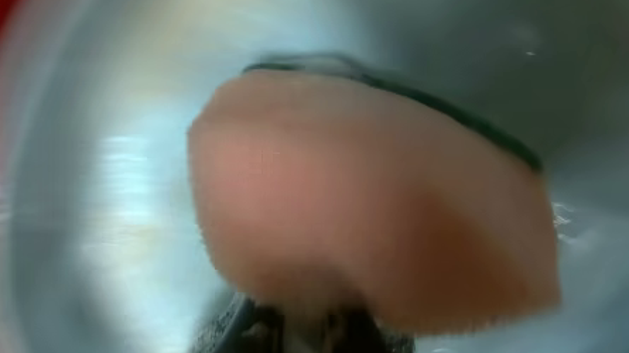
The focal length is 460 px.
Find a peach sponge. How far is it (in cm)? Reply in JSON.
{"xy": [376, 218], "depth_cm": 8.0}
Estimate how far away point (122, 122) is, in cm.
8.5
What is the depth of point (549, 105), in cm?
9.5
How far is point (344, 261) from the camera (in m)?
0.077
